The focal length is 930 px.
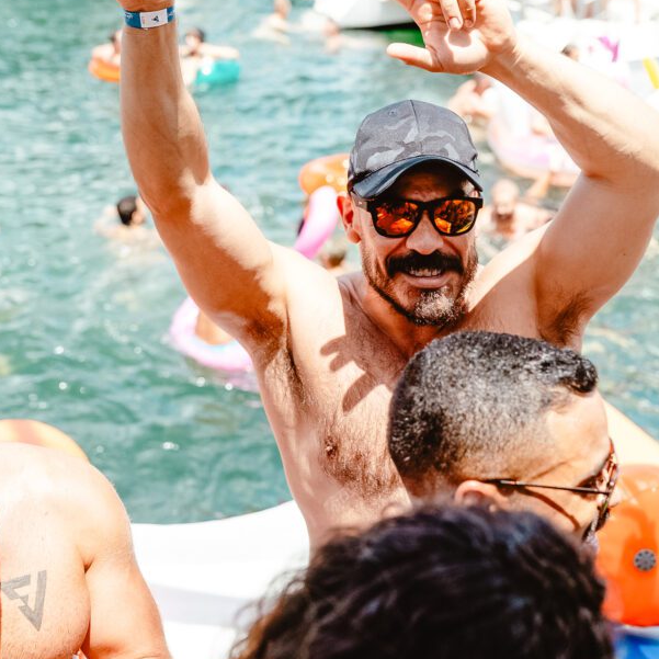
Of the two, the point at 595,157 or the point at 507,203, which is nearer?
the point at 595,157

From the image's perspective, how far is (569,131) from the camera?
1.75 metres

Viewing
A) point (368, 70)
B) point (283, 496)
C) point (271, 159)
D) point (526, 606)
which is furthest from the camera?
point (368, 70)

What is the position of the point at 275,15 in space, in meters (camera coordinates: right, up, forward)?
(-0.79, 4.62, 13.62)

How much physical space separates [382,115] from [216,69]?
9.69 meters

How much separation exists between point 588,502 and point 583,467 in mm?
58

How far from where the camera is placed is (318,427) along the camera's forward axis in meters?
1.96

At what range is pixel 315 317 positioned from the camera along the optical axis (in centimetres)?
203

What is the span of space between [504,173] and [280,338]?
23.4 ft

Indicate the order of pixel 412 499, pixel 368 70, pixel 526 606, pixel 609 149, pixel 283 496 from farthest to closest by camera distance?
1. pixel 368 70
2. pixel 283 496
3. pixel 609 149
4. pixel 412 499
5. pixel 526 606

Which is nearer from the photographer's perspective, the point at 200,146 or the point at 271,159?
the point at 200,146

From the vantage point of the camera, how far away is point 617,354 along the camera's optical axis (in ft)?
20.6

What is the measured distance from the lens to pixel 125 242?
24.6 feet

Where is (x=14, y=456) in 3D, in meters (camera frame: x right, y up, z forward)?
(-0.67, -0.27, 1.99)

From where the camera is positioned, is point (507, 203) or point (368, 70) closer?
point (507, 203)

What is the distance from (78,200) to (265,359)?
6.95m

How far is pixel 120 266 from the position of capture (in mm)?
7294

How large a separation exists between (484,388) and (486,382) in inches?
0.5

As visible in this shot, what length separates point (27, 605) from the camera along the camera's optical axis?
70.3 inches

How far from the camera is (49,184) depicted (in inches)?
348

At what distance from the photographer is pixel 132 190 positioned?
8.78 meters

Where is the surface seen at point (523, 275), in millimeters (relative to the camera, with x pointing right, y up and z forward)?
(417, 115, 1988)

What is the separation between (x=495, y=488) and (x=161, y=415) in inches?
188
